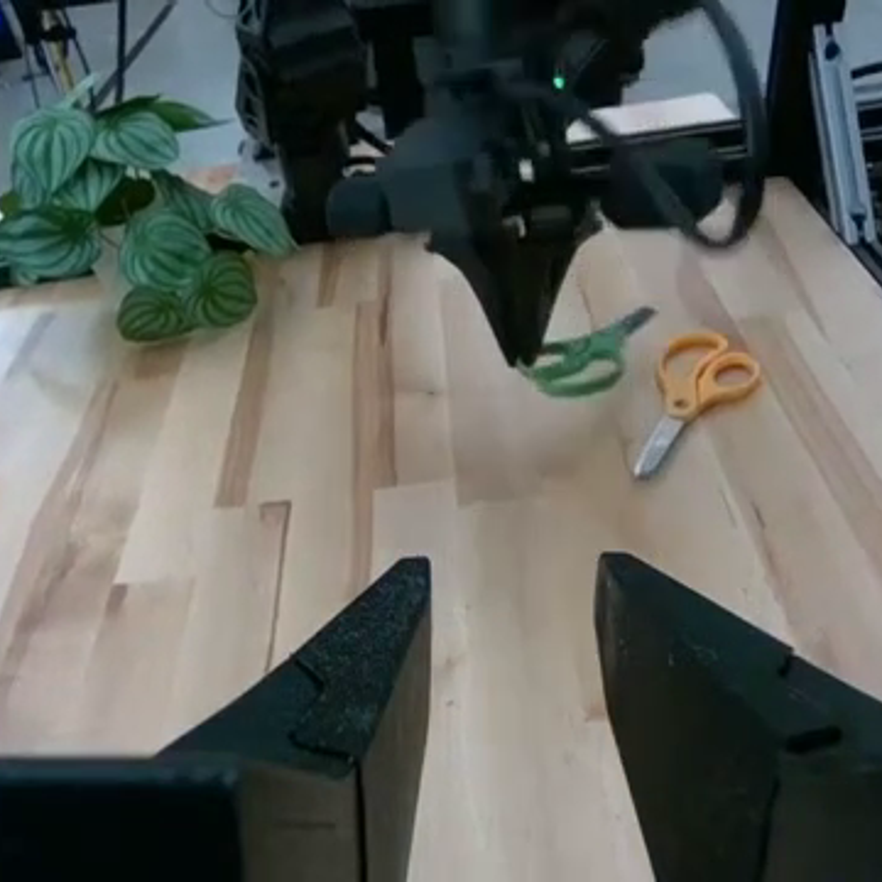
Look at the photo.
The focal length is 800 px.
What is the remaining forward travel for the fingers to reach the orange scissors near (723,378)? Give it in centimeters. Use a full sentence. The approach depth from the fingertips to the orange scissors near (723,378) is about 33.6 centimetres.
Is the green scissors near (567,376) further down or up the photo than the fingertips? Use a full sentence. The green scissors near (567,376) is further up in the photo.
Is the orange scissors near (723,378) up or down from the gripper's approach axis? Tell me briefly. Go down.
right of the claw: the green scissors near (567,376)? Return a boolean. true
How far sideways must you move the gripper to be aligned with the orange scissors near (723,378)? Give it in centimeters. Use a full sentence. The left/right gap between the gripper fingers and the orange scissors near (723,378) measures 14.8 centimetres to the right.
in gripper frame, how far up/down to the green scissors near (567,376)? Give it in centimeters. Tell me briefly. It's 6.2 centimetres down in the gripper's frame.
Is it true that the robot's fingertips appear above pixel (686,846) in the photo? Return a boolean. True.
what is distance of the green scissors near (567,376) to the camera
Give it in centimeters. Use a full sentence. The range from the camera to the green scissors near (567,376) is 46.0 centimetres.
